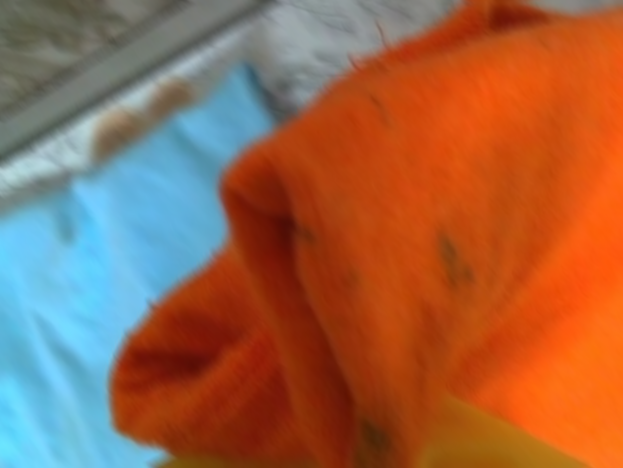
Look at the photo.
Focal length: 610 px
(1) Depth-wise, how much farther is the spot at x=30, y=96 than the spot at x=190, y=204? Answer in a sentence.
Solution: Measured from the camera, the spot at x=30, y=96 sits behind the spot at x=190, y=204 by 12.2 cm.
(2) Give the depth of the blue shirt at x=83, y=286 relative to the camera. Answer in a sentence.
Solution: From the viewpoint of this photo, the blue shirt at x=83, y=286 is 32.5 cm away.
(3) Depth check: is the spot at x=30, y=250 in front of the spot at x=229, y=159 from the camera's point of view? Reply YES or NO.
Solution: NO
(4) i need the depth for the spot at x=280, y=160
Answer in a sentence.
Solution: The distance between the lens and the spot at x=280, y=160 is 6.4 cm.
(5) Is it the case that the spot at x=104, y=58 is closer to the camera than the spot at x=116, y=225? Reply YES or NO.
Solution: NO
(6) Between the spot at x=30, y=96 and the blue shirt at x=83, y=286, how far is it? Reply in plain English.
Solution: Straight-line distance, the blue shirt at x=83, y=286 to the spot at x=30, y=96: 15.8 cm.
